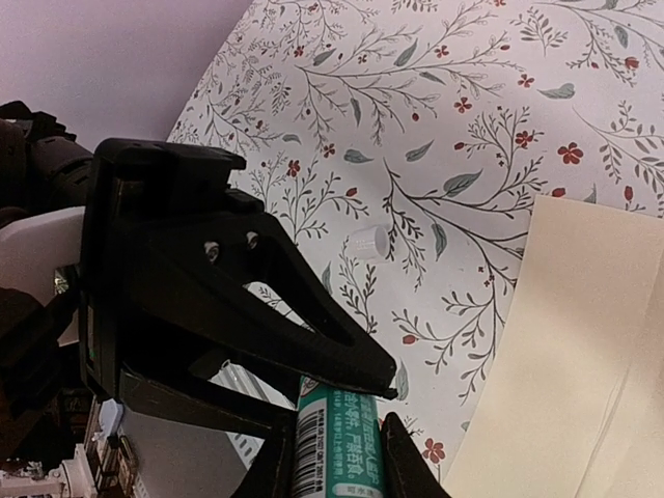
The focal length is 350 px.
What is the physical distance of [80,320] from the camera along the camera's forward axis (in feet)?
0.340

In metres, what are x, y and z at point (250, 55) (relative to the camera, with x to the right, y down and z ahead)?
(-0.122, -0.282, 0.461)

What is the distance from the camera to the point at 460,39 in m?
0.258

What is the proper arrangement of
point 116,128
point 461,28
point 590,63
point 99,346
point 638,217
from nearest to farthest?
point 99,346 < point 638,217 < point 590,63 < point 461,28 < point 116,128

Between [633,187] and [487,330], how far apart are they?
138 millimetres

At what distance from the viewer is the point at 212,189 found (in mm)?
124

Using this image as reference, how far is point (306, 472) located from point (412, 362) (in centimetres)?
19.2

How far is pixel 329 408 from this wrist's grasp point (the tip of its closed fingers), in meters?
0.016

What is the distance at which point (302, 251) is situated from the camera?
1.072ft

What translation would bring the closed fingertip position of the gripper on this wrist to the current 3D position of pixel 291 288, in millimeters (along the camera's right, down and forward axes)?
(-16, -38, 28)

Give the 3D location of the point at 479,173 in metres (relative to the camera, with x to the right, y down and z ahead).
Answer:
(0.105, -0.053, 0.236)

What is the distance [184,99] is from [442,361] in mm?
633

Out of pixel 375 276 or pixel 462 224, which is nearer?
pixel 462 224

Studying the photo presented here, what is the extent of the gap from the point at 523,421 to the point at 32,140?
33.9cm

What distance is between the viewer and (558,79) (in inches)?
8.02

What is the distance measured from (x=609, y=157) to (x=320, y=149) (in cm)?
25.3

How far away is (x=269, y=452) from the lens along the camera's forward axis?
0.070 meters

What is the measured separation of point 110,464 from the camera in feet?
1.843

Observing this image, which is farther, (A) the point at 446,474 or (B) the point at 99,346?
(A) the point at 446,474

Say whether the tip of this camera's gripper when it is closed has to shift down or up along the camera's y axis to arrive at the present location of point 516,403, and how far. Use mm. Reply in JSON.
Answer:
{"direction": "down", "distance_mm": 48}

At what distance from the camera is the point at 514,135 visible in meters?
0.222

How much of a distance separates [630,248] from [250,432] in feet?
0.735

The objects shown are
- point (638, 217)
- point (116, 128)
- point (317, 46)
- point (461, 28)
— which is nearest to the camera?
point (638, 217)

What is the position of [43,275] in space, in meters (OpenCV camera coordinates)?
(-0.089, 0.009, 0.083)

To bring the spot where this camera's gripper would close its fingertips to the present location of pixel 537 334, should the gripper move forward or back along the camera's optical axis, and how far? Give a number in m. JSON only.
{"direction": "forward", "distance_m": 0.099}

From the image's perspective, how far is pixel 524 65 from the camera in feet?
0.725

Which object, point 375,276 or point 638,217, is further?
point 375,276
